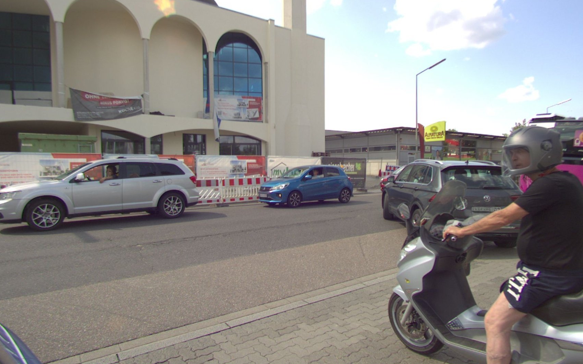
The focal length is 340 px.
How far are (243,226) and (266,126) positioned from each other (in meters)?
17.2

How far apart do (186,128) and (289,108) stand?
338 inches

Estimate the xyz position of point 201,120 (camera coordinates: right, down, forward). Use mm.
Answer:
(-5817, -3866, 21973)

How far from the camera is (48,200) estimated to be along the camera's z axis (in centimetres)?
786

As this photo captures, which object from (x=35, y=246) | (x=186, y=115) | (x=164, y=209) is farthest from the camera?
(x=186, y=115)

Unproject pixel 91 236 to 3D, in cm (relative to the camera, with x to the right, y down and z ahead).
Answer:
(-423, 112, 721)

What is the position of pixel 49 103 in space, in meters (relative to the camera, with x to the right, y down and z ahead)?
(-15.47, -4.88, 21.51)

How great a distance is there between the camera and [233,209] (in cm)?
1204

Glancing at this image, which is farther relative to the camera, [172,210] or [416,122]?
[416,122]

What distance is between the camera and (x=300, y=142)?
2633 centimetres

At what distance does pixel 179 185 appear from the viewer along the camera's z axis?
9623mm

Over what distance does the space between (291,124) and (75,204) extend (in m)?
19.6

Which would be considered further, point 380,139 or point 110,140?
point 380,139

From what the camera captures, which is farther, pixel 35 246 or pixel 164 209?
pixel 164 209

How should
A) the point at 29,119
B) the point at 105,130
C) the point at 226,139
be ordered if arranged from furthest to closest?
the point at 226,139, the point at 105,130, the point at 29,119

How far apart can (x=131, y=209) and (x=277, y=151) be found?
17803 mm

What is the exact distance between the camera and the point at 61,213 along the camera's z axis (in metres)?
7.88

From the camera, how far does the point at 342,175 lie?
13358 millimetres

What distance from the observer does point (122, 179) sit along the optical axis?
28.5 ft

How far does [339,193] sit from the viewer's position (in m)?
13.0

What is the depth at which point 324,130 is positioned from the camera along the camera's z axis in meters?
28.8

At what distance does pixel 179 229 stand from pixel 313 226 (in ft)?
10.4

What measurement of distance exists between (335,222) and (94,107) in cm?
1605
